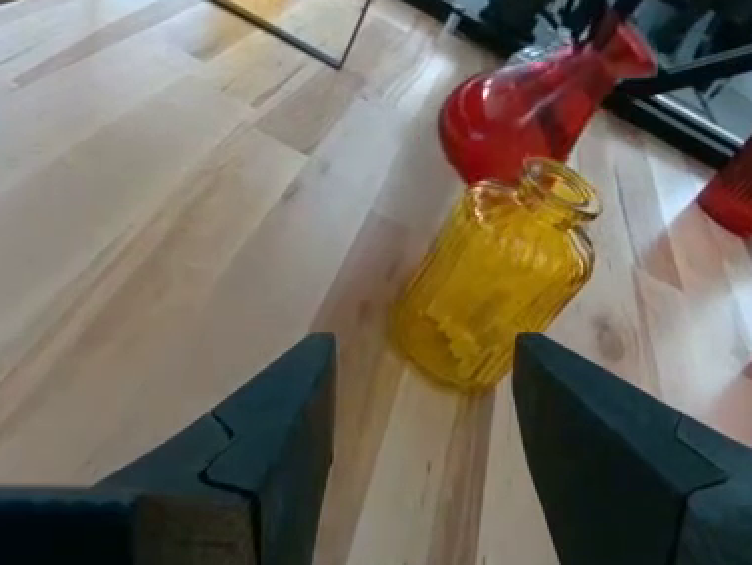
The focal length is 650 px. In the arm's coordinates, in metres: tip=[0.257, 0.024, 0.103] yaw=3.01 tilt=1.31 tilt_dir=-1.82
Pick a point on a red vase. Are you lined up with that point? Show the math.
Red vase: pixel (516, 114)
Going straight down, the gripper lands: below the picture
Error right in the picture ≈ 0.068 m
Error up in the picture ≈ 0.203 m
Picture right, in the arm's axes = (cos(yaw), sin(yaw)) = (cos(3.01), sin(3.01)) = (-0.991, 0.131)
Picture up, in the arm's axes = (-sin(yaw), cos(yaw)) = (-0.131, -0.991)
Move = error right · picture right + error up · picture up = 0.068 · (-0.991, 0.131) + 0.203 · (-0.131, -0.991) = (-0.094, -0.192) m
New position = tip + move = (0.257, 0.024) + (-0.094, -0.192) = (0.163, -0.168) m
Length of the move = √((-0.094)² + (-0.192)²) = 0.214 m
Lined up (within 0.02 m)? 0.214 ≥ 0.02, so no
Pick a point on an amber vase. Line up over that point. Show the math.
Amber vase: pixel (506, 267)
Going straight down, the gripper lands: below the picture
Error right in the picture ≈ 0.064 m
Error up in the picture ≈ 0.119 m
Picture right, in the arm's axes = (cos(yaw), sin(yaw)) = (cos(3.01), sin(3.01)) = (-0.991, 0.131)
Picture up, in the arm's axes = (-sin(yaw), cos(yaw)) = (-0.131, -0.991)
Move = error right · picture right + error up · picture up = 0.064 · (-0.991, 0.131) + 0.119 · (-0.131, -0.991) = (-0.079, -0.110) m
New position = tip + move = (0.257, 0.024) + (-0.079, -0.110) = (0.178, -0.086) m
Length of the move = √((-0.079)² + (-0.110)²) = 0.135 m
Lined up before the move (within 0.02 m)? 0.135 ≥ 0.02, so no
